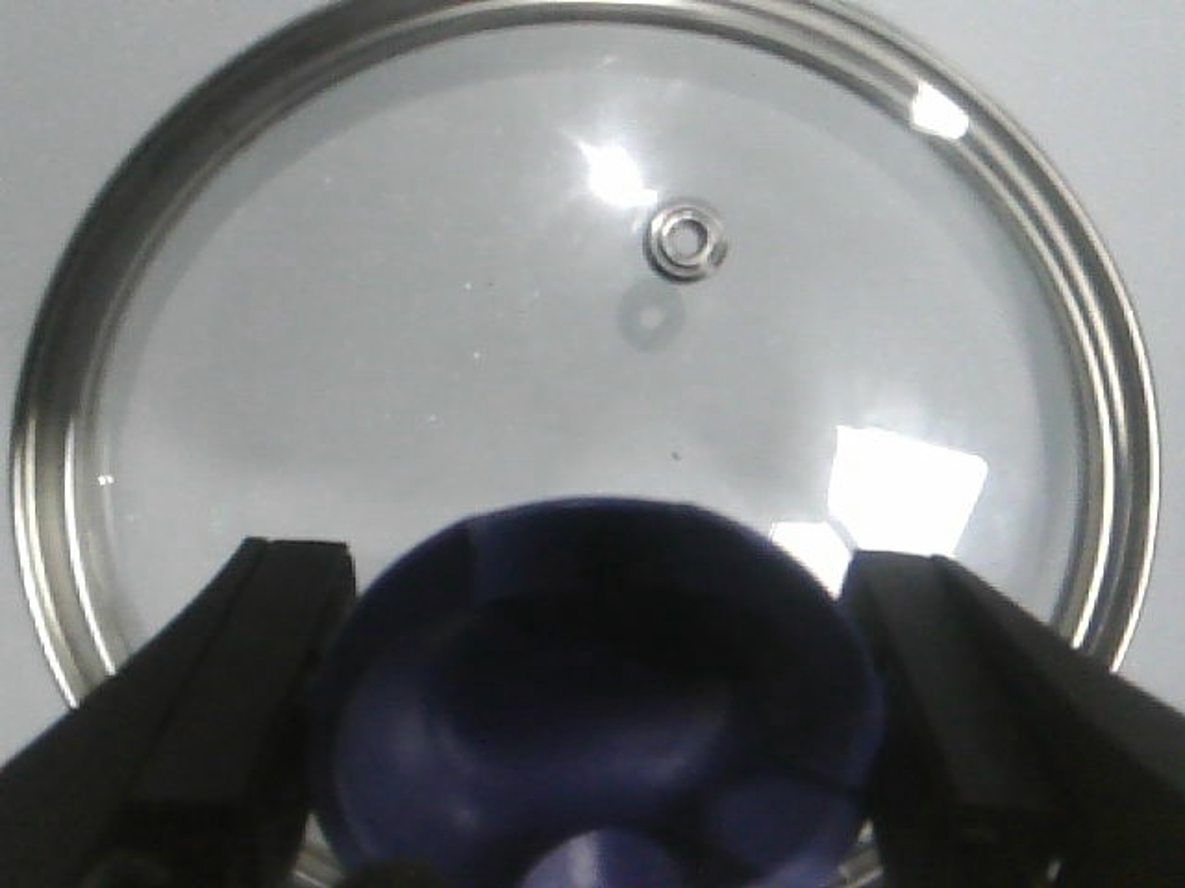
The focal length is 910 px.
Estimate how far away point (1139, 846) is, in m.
0.068
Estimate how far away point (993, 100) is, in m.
0.131
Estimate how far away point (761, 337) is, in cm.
14.3
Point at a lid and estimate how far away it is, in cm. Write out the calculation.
Pixel: (450, 259)
Edge pixels: (30, 355), (1133, 317)
Size in the image = √((1133 − 30)² + (355 − 317)²) = 1104 px
True size ≈ 16.6 cm
Depth = focal length × true size ÷ size in the image = 910 × 16.6 ÷ 1104 = 13.7 cm
